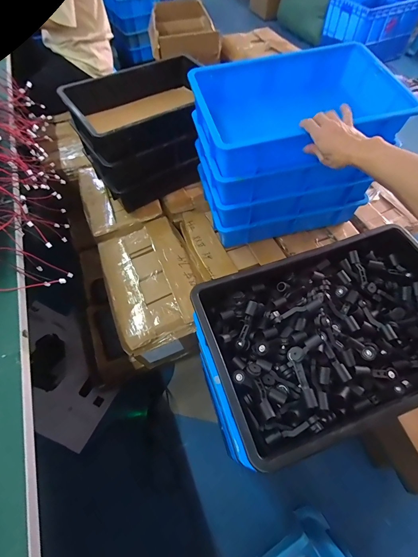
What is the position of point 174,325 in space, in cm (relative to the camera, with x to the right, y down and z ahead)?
(-8.5, 11.4, 68.4)

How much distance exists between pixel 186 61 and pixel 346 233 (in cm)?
71.9

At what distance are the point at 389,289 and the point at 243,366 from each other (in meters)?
0.29

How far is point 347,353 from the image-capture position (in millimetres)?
417

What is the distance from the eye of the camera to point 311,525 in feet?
2.54

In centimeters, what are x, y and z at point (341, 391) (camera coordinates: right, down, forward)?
(18.8, 16.0, 39.9)

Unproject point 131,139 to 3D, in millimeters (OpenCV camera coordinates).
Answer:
(-191, -343, 697)

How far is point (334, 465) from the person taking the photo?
3.069 feet

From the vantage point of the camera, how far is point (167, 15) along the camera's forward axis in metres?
1.17

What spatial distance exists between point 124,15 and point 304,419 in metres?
2.37

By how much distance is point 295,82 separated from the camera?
692mm

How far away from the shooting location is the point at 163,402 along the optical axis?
103.9cm

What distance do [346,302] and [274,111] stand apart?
21.44 inches

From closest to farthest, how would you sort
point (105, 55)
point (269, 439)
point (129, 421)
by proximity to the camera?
point (269, 439) < point (129, 421) < point (105, 55)

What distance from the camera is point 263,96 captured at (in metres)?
0.70

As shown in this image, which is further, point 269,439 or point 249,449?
point 269,439

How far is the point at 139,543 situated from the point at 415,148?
8.664 feet

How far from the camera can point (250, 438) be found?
0.35 metres

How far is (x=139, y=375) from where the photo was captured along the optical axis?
1.06 m

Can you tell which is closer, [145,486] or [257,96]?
[257,96]

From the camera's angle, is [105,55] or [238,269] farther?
[105,55]

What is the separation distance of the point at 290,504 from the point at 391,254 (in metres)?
0.85

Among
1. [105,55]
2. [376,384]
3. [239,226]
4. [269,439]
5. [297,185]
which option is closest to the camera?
[269,439]
